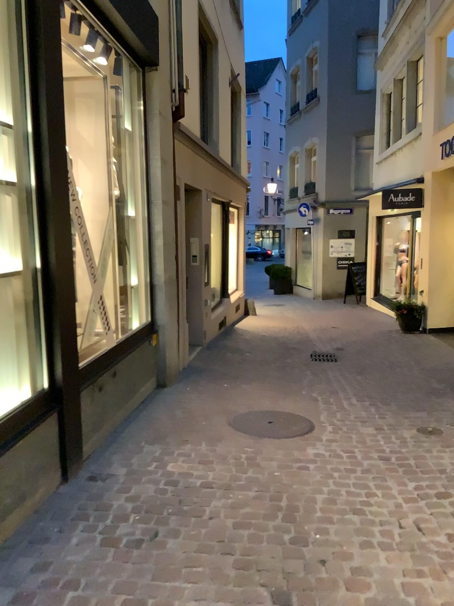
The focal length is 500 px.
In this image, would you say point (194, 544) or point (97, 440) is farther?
point (97, 440)

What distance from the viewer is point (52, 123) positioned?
2764mm

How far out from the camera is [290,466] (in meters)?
3.25

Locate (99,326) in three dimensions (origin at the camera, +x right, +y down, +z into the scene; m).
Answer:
(-0.95, 0.23, 3.78)

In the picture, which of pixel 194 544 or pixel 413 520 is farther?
pixel 413 520

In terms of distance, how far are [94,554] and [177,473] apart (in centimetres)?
89

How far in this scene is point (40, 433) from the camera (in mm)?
2748

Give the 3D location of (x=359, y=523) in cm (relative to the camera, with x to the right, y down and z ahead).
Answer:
(68, 116, 256)

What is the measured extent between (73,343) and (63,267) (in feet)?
1.57

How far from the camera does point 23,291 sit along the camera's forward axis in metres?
2.85

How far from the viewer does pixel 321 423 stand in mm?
4117

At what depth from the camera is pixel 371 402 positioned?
15.5 ft

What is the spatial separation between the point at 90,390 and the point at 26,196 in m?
1.38

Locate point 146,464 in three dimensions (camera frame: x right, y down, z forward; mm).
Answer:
(-510, 1075, 3225)

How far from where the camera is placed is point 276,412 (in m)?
4.41

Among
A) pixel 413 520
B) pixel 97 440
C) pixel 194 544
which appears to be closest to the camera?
pixel 194 544

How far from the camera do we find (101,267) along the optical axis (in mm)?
3738

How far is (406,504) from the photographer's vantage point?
2764mm

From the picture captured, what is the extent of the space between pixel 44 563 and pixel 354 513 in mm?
1540

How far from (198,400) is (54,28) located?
324 cm

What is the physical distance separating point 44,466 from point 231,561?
1.19 metres

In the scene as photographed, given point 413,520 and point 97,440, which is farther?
point 97,440

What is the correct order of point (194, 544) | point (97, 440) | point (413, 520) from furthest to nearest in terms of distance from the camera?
1. point (97, 440)
2. point (413, 520)
3. point (194, 544)
